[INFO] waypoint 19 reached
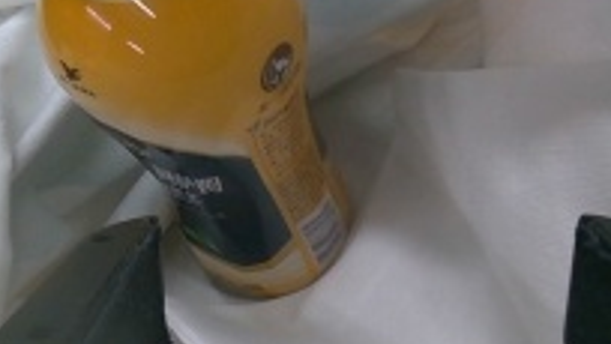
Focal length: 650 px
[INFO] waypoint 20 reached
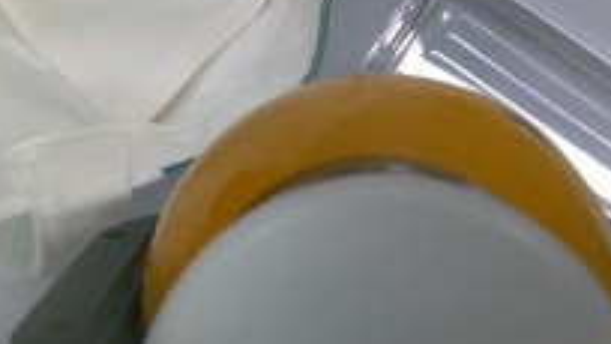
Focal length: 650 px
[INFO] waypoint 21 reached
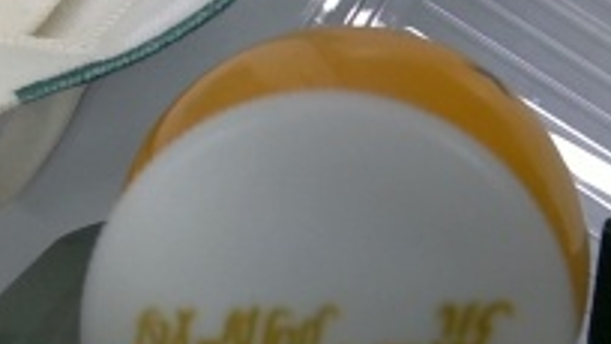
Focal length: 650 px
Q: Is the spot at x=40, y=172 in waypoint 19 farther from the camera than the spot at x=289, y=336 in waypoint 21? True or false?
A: true
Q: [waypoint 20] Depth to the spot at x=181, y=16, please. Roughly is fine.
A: roughly 21 cm
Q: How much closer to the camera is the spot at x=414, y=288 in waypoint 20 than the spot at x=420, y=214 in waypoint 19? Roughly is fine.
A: 16 cm
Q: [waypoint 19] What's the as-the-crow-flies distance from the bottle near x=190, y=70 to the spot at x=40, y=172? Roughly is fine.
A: roughly 9 cm
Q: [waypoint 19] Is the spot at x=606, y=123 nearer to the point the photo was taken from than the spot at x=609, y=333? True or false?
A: false
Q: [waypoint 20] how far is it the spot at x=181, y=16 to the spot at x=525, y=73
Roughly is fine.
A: roughly 15 cm
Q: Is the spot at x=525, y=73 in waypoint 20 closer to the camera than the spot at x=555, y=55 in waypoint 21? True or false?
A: false
